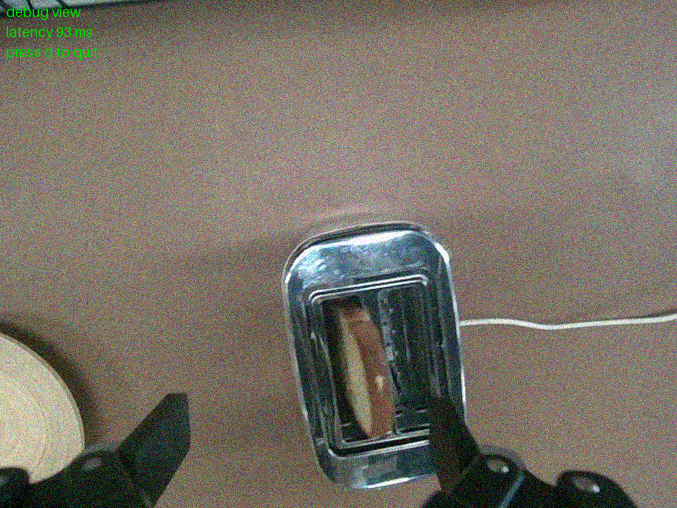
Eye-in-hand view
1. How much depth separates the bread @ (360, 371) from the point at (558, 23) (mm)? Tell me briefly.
186 mm more distance.
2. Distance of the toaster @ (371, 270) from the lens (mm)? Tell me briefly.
It's roughly 360 mm from the lens.
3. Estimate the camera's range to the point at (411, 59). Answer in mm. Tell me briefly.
Close to 512 mm.
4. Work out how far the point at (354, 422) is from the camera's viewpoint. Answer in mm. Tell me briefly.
385 mm.
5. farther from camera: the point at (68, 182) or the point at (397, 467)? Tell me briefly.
The point at (68, 182) sits farther back.
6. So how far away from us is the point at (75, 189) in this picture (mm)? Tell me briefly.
Approximately 511 mm.
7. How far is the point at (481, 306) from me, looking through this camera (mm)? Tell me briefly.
Roughly 560 mm from the viewpoint.
